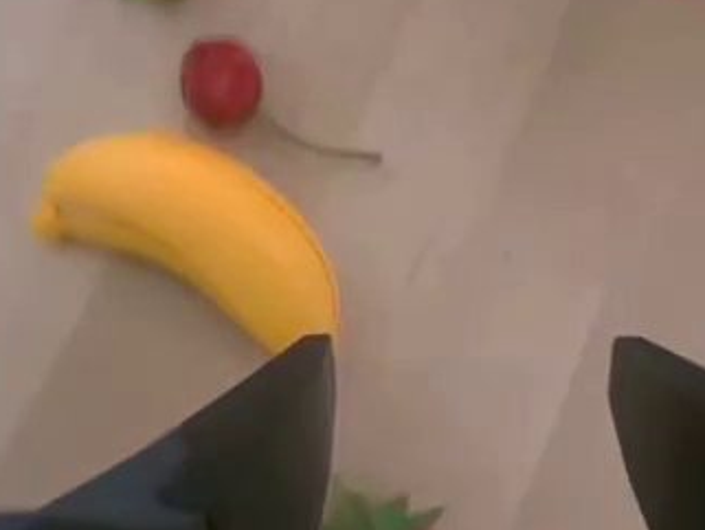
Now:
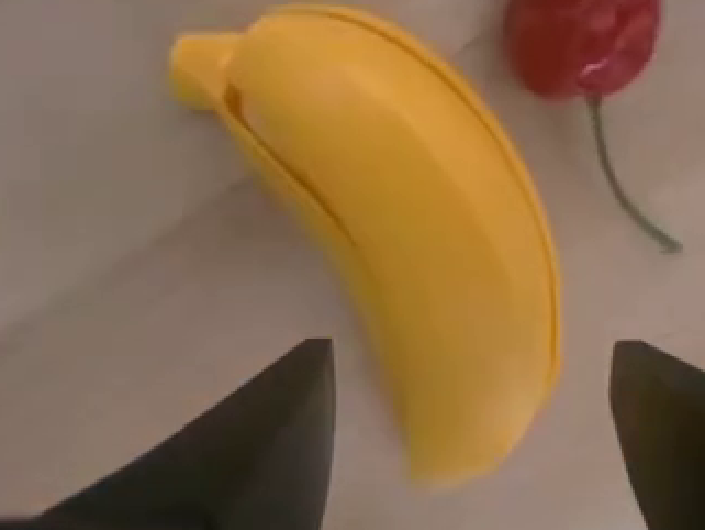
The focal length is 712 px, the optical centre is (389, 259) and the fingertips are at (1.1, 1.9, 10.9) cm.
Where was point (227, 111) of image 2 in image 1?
[54, 219]
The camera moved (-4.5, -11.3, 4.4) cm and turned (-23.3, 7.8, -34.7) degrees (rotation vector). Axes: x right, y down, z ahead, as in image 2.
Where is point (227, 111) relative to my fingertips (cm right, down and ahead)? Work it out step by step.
In image 1: (54, 219)
Lens distortion: small
With the camera's turn undone = (54, 219) rotated by (23.3, -7.8, 34.7) degrees = (62, -379)
Parallax in y = -379 - 111 = -490 px
Pixels from centre = -379 - 259 = -638 px
Depth = (focal length × move down - pixels from centre × move ahead) / parallax = (712 × (-11.3) - (-638) × 4.4) / (-490) = (-8045.6 - (-2807.2)) / (-490) = -5238.4 / (-490) = 10.7 cm
Right of the camera = (x - centre x) × depth / focal length = (227 - 389) × 10.7 / 712 = -2.4 cm
Down from the camera = (y - centre y) × depth / focal length = (111 - 259) × 10.7 / 712 = -2.2 cm
Offset = (right, down, depth) - fingertips = (-2.4, -2.2, 10.7) - (1.1, 1.9, 10.9) = (-3.5, -4.1, -0.2) cm
Would the fingertips close on that exact spot? no
